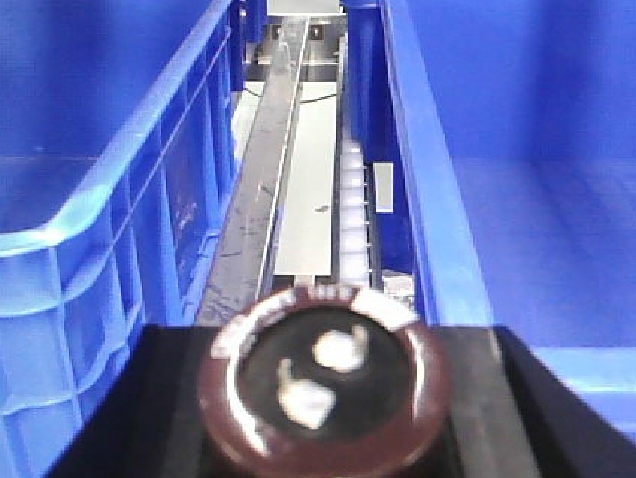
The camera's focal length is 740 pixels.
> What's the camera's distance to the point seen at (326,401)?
89 mm
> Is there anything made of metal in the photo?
Yes, there is something made of metal in view.
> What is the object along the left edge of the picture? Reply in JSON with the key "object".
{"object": "blue plastic bin"}
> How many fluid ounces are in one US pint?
There are 16 US fluid ounces in one US pint.
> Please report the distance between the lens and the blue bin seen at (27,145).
683 mm
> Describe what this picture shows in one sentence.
A round, dark reddish-brown object with two pale marks on its face is held close to the camera, with blue plastic bins on both sides and a metal rail running between them.
